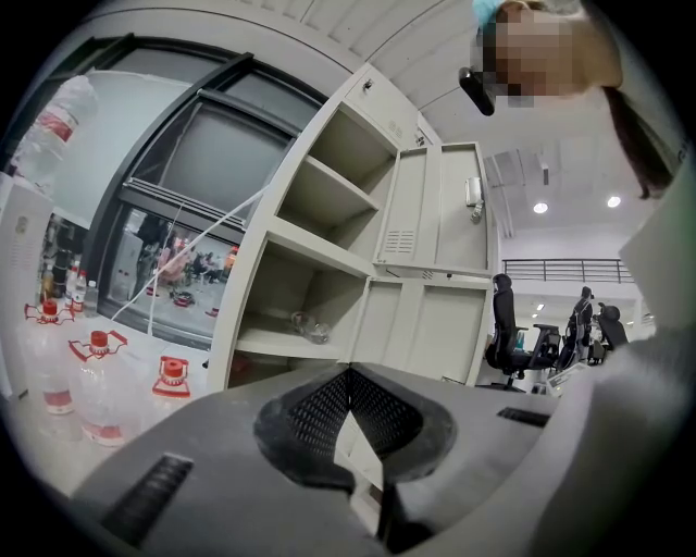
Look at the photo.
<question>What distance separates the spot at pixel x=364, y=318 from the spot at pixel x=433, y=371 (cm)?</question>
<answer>19.2 cm</answer>
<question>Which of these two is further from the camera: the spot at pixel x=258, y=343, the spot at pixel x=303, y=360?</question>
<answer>the spot at pixel x=303, y=360</answer>
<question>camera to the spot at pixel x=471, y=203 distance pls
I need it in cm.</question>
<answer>31.6 cm</answer>
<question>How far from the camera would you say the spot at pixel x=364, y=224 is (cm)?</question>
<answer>52.7 cm</answer>
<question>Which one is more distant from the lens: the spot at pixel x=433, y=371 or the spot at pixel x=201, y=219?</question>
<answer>the spot at pixel x=201, y=219</answer>
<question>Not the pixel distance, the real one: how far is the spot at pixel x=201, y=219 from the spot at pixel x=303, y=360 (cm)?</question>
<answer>89.7 cm</answer>
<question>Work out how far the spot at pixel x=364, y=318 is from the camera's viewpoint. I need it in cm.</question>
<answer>39.0 cm</answer>
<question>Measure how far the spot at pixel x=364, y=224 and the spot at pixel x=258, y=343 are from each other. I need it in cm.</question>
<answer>45.5 cm</answer>
